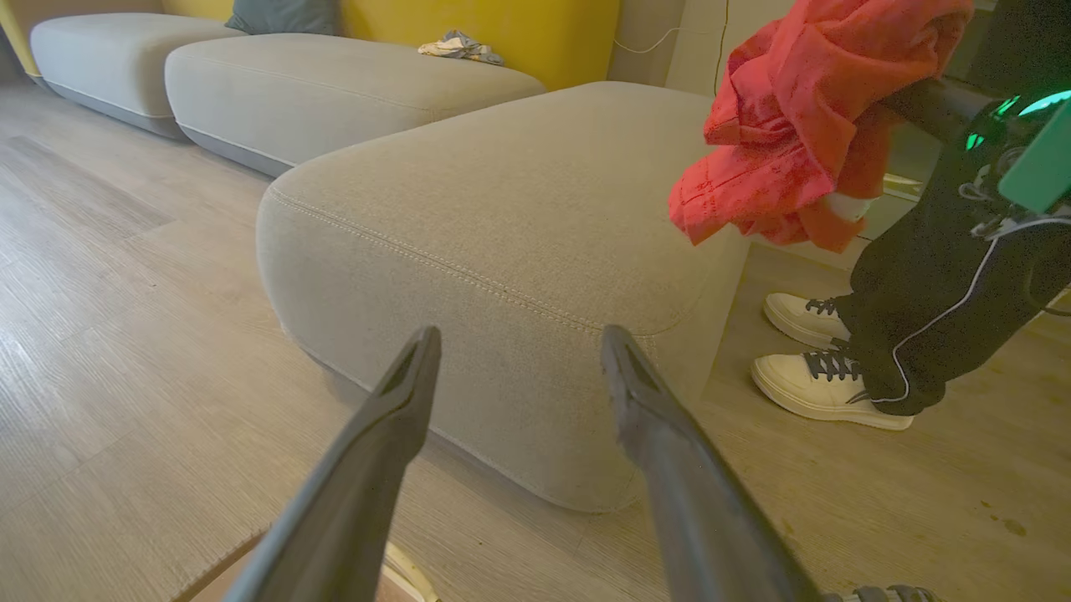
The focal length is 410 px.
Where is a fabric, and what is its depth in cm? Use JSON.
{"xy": [797, 124], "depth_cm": 18.8}
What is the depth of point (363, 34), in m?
1.441
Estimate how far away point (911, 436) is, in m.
0.710
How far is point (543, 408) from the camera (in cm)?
36.9
